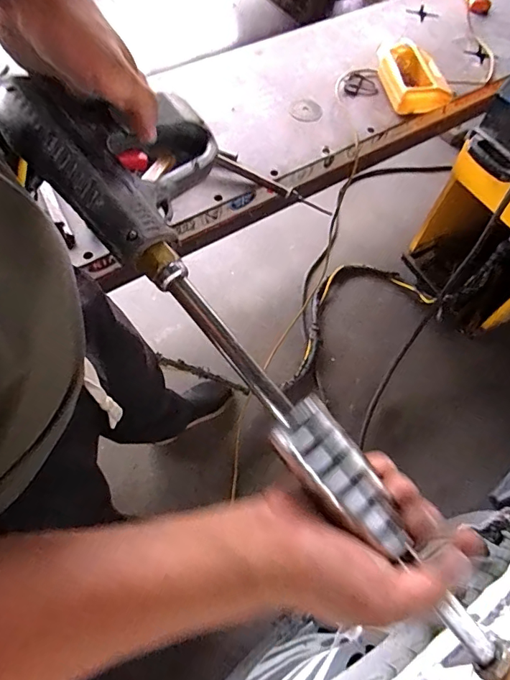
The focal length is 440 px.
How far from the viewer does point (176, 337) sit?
56.97 inches

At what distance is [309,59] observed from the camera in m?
1.326

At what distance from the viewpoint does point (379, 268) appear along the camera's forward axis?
1677 mm

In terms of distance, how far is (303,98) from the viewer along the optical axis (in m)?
1.233

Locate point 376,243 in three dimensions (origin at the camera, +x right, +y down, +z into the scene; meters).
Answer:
(0.473, -0.374, 1.741)

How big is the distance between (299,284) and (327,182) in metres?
0.397

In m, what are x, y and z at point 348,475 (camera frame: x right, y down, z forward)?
(0.060, 0.088, 0.283)

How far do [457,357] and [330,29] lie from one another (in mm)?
1153

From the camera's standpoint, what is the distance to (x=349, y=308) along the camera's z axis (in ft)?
5.158

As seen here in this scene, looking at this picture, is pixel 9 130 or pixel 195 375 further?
pixel 195 375

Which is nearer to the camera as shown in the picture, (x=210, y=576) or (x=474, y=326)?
(x=210, y=576)

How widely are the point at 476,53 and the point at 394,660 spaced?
168.6 centimetres

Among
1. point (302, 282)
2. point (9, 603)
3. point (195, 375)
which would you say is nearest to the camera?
point (9, 603)

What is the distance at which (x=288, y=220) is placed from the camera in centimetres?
167.5

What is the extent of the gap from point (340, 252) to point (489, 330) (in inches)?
24.10

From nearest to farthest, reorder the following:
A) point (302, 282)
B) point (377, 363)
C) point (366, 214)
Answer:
point (377, 363) → point (302, 282) → point (366, 214)

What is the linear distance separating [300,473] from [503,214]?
120.9 centimetres

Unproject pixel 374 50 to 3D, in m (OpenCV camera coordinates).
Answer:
(0.354, -0.855, 1.333)

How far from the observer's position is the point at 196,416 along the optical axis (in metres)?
1.353

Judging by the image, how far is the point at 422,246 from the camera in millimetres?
1573

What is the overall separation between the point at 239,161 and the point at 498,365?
3.548 ft

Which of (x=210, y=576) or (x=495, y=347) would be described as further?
(x=495, y=347)

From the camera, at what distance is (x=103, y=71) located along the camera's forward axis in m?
0.289
